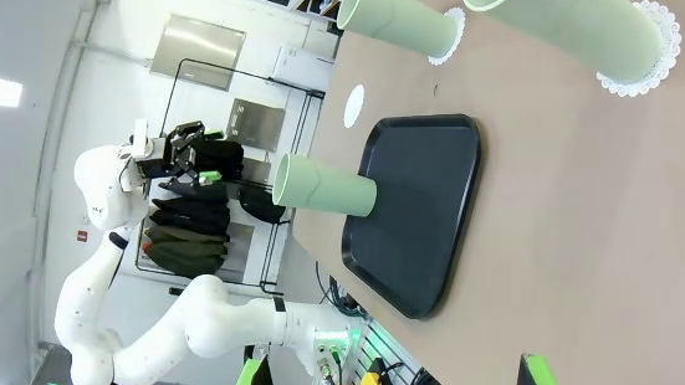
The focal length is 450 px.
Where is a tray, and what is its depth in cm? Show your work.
Location: (422, 159)
Edge pixels: (385, 300), (432, 115)
Size in pixels = √((432 - 385)² + (300 - 115)²) = 191 px
True size ≈ 26.6 cm
Distance = focal length × true size / size in pixels = 450 × 26.6 / 191 = 62.7 cm
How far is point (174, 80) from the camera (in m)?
3.801
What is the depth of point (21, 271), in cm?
326.5
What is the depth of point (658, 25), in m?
0.305
